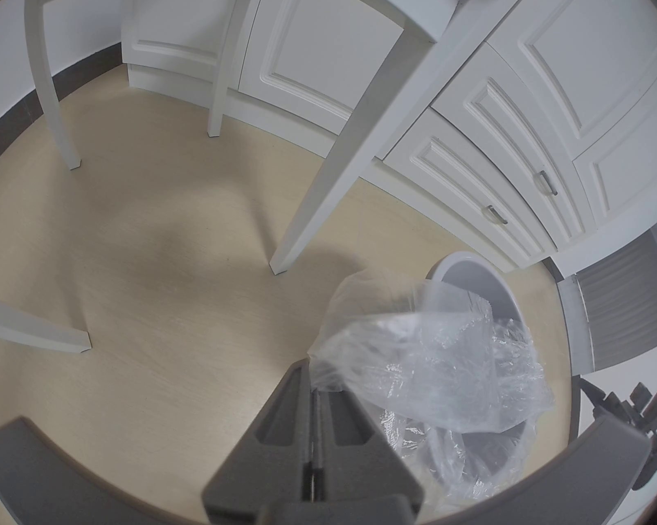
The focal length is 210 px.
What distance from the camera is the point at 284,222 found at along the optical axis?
15.88 inches

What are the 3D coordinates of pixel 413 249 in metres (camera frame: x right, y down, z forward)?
(0.230, -0.035, 0.554)

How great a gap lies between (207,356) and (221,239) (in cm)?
18.9

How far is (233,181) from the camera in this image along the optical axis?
387 mm

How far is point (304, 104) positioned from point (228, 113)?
0.708 feet

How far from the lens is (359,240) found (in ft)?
1.552

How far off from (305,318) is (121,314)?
0.287m

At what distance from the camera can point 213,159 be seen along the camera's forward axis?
0.386m

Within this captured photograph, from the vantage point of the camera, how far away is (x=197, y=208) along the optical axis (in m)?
0.332

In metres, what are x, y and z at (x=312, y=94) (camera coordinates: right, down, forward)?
(-0.029, -0.371, 0.390)

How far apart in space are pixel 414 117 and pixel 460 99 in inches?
4.25

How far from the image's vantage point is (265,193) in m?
0.411

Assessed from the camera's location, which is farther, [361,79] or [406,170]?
[406,170]

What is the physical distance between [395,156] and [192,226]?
0.486 meters

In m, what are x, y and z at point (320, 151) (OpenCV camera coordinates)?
(-0.019, -0.297, 0.524)

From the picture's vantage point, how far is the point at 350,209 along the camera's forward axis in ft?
1.649

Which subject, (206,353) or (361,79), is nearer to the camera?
(206,353)

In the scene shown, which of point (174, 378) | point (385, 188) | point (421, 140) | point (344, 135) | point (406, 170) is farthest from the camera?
point (385, 188)

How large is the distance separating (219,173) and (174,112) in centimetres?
27.0

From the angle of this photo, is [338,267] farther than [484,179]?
No

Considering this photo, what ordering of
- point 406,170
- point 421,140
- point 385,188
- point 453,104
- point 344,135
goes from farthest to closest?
point 385,188
point 406,170
point 421,140
point 453,104
point 344,135

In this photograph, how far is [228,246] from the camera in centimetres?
33.4

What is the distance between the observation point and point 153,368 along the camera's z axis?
0.703ft
